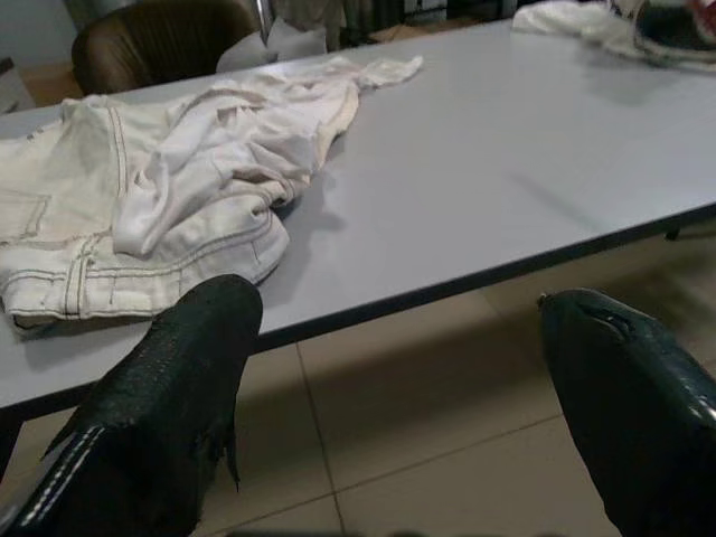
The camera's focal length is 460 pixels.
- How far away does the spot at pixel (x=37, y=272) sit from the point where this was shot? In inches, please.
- 10.9 in
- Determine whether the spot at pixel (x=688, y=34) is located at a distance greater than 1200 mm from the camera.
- no
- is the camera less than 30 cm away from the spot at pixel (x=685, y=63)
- no
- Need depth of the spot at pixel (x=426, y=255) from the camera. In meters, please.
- 0.317 m
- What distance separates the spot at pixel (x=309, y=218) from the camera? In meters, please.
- 0.375 m
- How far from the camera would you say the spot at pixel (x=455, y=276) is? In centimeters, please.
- 29.6 cm
